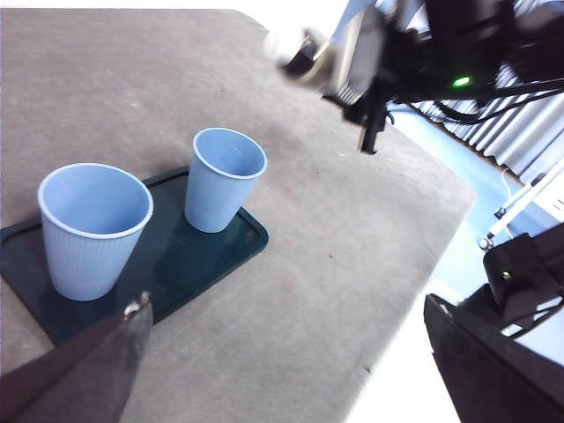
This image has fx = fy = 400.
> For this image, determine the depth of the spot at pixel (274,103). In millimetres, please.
812 millimetres.
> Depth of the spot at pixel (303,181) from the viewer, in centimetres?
66.5 centimetres.
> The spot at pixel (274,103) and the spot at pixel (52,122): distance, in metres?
0.414 metres.
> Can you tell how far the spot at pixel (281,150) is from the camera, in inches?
27.7 inches.
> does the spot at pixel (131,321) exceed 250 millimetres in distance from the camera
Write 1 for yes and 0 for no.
0
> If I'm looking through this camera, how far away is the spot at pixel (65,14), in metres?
0.716 metres.
